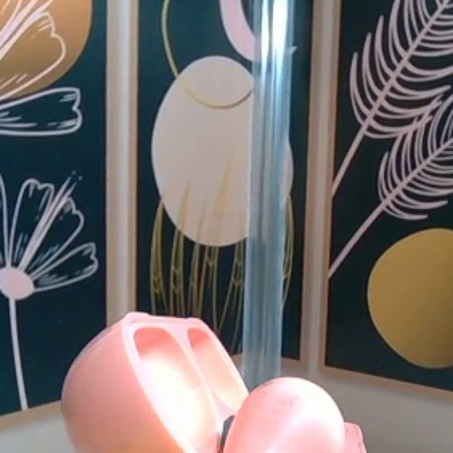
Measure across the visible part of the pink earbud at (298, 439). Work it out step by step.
Physical size ≈ 1.4 cm
Edge pixels: (224, 439), (344, 439)
Size in pixels = 344 - 224 = 120 px
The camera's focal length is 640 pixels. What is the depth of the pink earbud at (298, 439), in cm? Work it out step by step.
Depth = focal length * physical size / size in pixels = 640 * 1.4 / 120 = 7.5 cm
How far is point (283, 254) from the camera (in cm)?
93.4
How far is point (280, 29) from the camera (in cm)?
88.0
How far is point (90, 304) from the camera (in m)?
0.719
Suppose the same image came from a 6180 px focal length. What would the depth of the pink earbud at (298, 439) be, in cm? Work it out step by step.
Depth = focal length * physical size / size in pixels = 6180 * 1.4 / 120 = 72.1 cm
